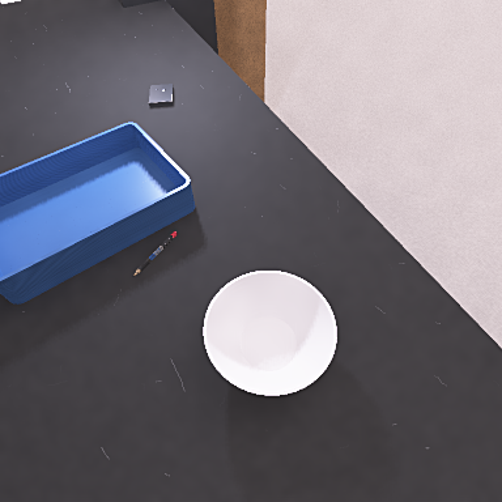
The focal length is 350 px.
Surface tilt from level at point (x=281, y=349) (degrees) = 0
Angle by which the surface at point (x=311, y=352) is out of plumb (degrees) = 41
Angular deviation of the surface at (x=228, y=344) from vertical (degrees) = 43
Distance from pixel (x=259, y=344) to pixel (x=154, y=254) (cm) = 22.2
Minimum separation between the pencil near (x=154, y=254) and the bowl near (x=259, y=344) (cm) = 15.4
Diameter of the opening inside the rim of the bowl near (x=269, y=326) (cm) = 15.6
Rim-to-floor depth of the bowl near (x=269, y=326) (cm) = 5.3
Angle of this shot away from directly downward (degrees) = 36
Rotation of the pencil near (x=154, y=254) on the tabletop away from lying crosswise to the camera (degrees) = 57
